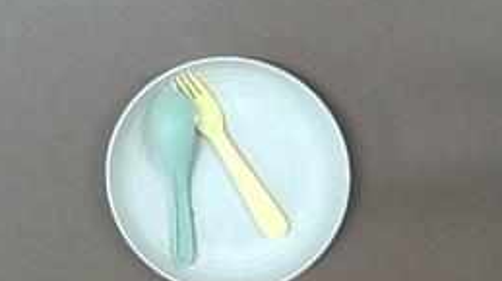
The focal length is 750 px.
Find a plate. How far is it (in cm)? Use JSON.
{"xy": [280, 124], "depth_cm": 62.5}
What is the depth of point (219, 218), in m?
0.641
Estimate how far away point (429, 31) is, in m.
0.610
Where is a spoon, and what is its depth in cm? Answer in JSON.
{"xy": [173, 117], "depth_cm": 60.5}
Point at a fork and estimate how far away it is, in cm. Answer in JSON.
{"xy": [212, 124], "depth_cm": 62.0}
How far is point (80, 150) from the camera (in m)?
0.634
